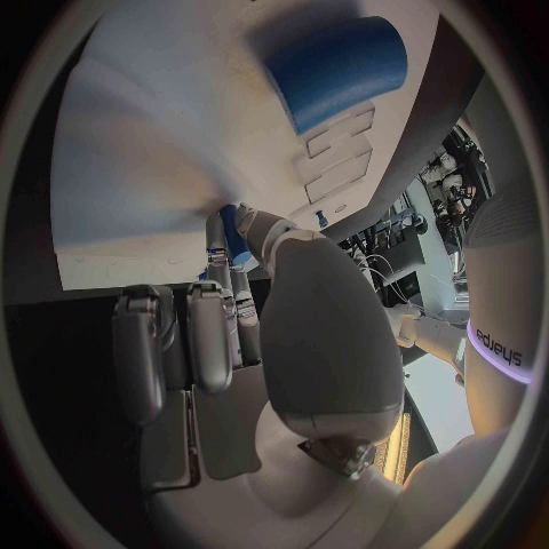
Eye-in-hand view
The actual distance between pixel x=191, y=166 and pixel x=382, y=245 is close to 167.2 centimeters.
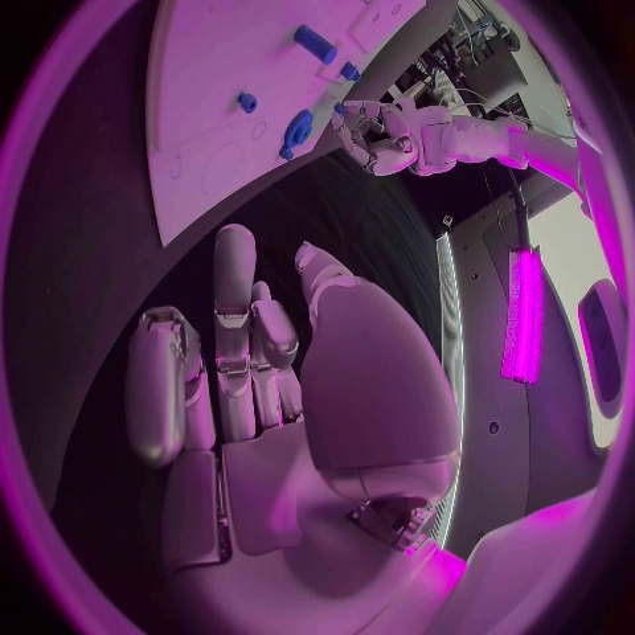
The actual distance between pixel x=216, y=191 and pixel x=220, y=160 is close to 4.3 centimeters.
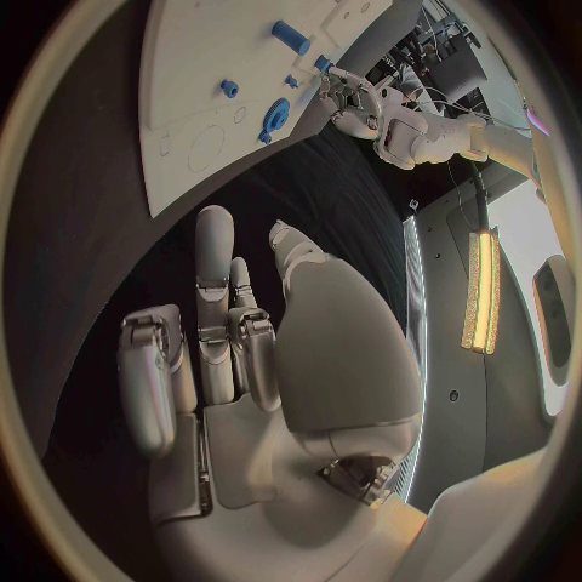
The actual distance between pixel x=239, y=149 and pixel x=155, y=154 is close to 17.7 centimeters.
